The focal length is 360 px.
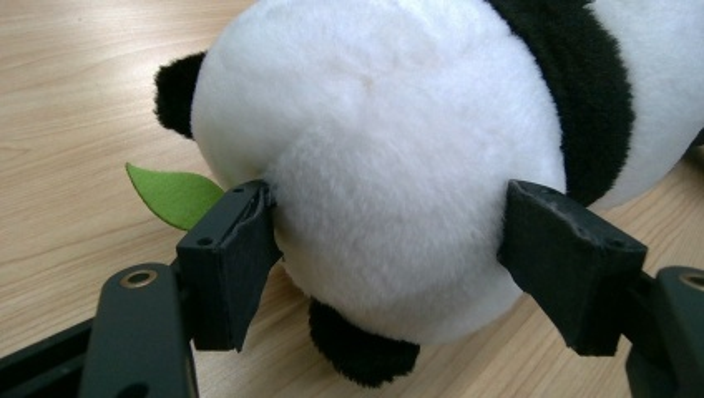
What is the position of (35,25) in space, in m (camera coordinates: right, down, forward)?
(-0.206, -0.113, 0.234)

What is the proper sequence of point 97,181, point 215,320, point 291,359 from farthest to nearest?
point 97,181
point 291,359
point 215,320

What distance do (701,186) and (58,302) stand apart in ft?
1.379

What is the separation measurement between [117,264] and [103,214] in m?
0.028

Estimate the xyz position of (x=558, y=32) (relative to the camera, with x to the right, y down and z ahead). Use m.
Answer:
(0.065, -0.052, 0.111)

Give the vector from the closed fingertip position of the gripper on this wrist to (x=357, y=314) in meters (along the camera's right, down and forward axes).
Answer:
(-0.008, 0.030, 0.000)

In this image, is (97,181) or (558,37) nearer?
(558,37)

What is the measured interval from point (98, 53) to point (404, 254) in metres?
0.246

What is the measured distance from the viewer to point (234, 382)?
0.133m

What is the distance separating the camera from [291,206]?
0.093 metres

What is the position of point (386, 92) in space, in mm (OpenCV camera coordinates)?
(10, -29, 97)

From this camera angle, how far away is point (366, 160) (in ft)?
0.313

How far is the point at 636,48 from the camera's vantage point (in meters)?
0.111

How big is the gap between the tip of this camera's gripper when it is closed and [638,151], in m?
0.092

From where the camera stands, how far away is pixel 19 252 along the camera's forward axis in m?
0.145

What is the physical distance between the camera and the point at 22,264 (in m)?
0.143

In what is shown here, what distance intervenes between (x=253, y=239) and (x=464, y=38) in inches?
3.16

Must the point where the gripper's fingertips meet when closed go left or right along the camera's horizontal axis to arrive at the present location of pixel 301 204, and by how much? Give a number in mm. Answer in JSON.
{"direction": "left", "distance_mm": 24}

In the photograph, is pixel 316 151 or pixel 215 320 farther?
pixel 316 151

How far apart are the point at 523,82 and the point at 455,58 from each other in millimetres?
24

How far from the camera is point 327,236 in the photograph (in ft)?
0.336

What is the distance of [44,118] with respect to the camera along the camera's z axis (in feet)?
0.622

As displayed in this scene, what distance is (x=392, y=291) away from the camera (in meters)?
0.106

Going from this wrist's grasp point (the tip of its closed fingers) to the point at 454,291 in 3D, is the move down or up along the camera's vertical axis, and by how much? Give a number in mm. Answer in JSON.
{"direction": "down", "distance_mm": 21}

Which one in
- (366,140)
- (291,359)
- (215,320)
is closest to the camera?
(215,320)

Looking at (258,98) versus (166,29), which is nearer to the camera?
(258,98)
